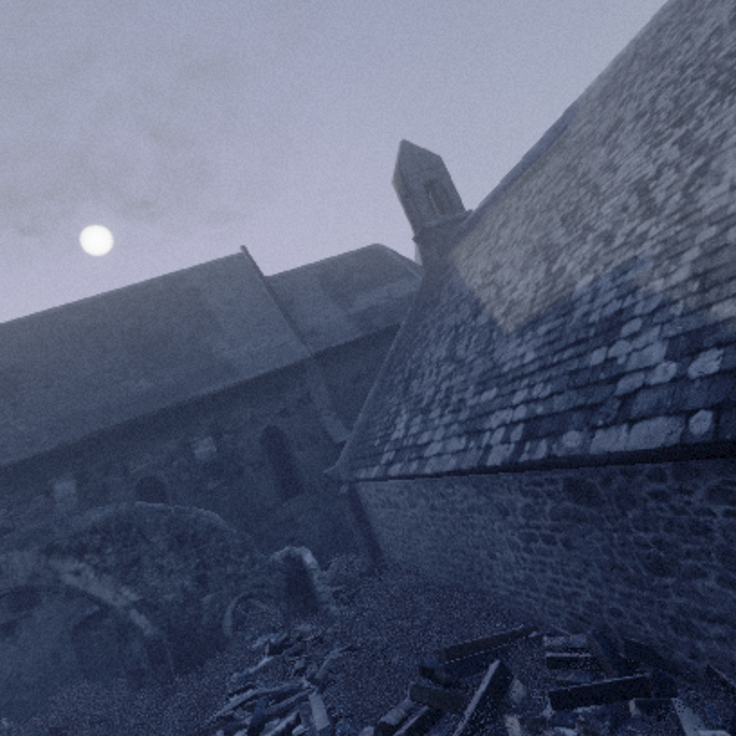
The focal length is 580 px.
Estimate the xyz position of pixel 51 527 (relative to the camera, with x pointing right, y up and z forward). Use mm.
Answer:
(-7717, -3839, 13989)

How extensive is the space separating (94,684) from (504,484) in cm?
1520

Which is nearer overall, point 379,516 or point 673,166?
point 673,166

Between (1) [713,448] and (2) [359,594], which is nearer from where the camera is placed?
(1) [713,448]

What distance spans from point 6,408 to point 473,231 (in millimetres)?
16506

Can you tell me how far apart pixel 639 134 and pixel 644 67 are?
7.82 feet

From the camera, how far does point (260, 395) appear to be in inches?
799

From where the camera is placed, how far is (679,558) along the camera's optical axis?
19.3ft

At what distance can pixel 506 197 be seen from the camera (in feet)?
50.5

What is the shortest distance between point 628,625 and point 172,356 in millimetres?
17598

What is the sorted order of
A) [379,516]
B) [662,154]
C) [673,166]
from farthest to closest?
[379,516], [662,154], [673,166]

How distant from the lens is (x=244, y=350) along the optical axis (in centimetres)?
2106

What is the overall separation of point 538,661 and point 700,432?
4695 millimetres

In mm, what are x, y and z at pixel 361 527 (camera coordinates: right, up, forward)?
(-229, -4743, 17656)

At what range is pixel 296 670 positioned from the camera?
1123cm

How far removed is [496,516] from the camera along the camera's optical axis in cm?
934

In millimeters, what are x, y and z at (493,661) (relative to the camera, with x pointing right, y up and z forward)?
(1712, -4021, 8286)

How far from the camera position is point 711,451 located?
15.7 feet

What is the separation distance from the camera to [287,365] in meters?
20.3

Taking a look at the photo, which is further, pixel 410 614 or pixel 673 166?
pixel 410 614

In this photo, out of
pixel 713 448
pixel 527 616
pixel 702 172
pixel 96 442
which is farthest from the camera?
pixel 96 442

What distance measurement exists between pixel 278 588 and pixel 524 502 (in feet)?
27.9

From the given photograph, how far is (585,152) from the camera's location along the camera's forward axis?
11.0m
